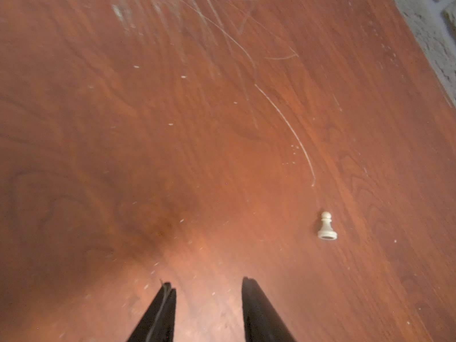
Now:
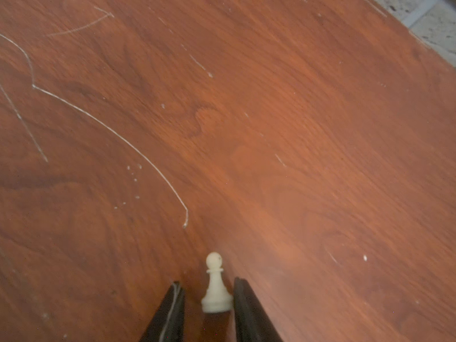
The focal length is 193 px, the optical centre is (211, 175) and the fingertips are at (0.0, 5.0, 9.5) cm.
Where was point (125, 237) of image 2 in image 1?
[285, 180]
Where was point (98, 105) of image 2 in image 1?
[283, 107]
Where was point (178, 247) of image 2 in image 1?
[307, 195]
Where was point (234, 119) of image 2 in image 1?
[347, 139]
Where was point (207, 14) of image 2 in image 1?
[346, 71]
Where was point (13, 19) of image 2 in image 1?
[250, 42]
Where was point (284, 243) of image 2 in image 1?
[356, 215]
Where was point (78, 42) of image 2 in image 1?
[278, 67]
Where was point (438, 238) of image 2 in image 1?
[438, 249]
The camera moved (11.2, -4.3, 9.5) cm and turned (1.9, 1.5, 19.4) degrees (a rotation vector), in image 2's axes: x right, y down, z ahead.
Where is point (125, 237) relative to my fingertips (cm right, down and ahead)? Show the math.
Same point in image 1: (285, 180)
Lens distortion: small
Without the rotation = (285, 180) rotated by (-1.9, -1.5, -19.4) degrees = (278, 162)
Shift in x = 278 − 125 = 153 px
Pixels from centre = 278 − 211 = 67 px
Depth = (focal length × move right − pixels from centre × move ahead) / shift = (193 × 11.2 − 67 × 9.5) / 153 = (2161.6 − 636.5) / 153 = 1525.1 / 153 = 10.0 cm
Right of the camera ≈ -4.4 cm
Down from the camera ≈ 3.0 cm
Offset = (right, down, depth) − fingertips = (-4.4, 3.0, 10.0) − (0.0, 5.0, 9.5) = (-4.4, -2.0, 0.5) cm
Between the fingers? maybe
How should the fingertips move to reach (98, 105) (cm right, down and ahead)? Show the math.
Same point in image 1: (283, 107)
Lens distortion: small
Without the rotation = (283, 107) rotated by (-1.9, -1.5, -19.4) degrees = (252, 96)
Shift in x = 252 − 98 = 154 px
Pixels from centre = 252 − 211 = 41 px
Depth = (focal length × move right − pixels from centre × move ahead) / shift = (193 × 11.2 − 41 × 9.5) / 154 = (2161.6 − 389.5) / 154 = 1772.1 / 154 = 11.5 cm
Right of the camera ≈ -6.8 cm
Down from the camera ≈ -3.9 cm
Offset = (right, down, depth) − fingertips = (-6.8, -3.9, 11.5) − (0.0, 5.0, 9.5) = (-6.8, -8.9, 2.0) cm
Between the fingers? no
